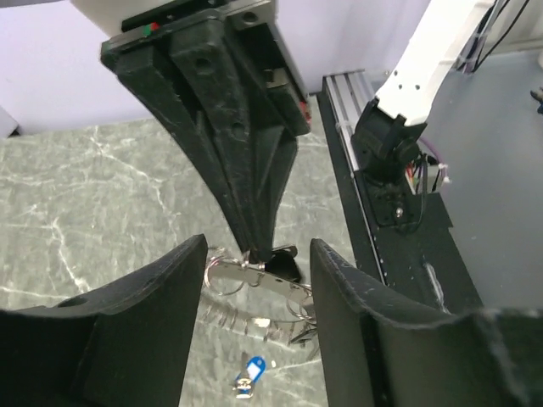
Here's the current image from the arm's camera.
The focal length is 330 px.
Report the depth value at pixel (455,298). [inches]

I'd estimate 17.6 inches.

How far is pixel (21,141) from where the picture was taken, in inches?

I'd say 28.5 inches.

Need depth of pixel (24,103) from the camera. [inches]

Estimated at 28.3 inches.

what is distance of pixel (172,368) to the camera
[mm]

98 millimeters or so.

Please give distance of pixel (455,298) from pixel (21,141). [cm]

Estimated: 88.8 centimeters.

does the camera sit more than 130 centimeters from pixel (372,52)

No

